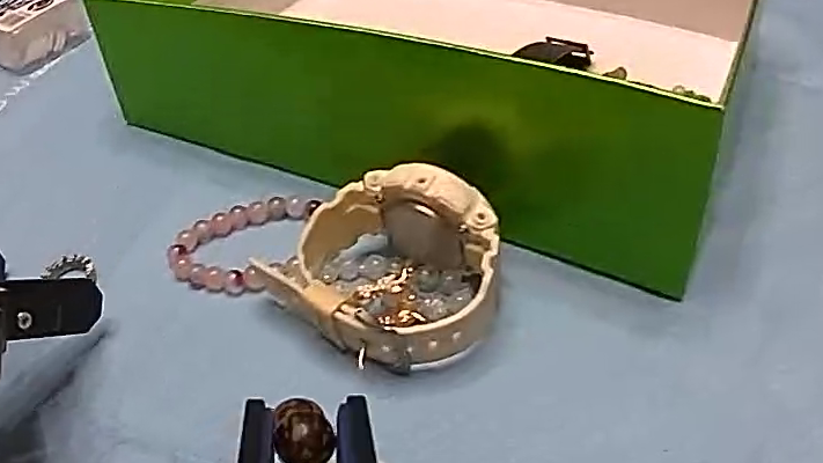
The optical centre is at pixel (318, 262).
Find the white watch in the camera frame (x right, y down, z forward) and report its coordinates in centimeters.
(3.8, -0.6, 21.7)
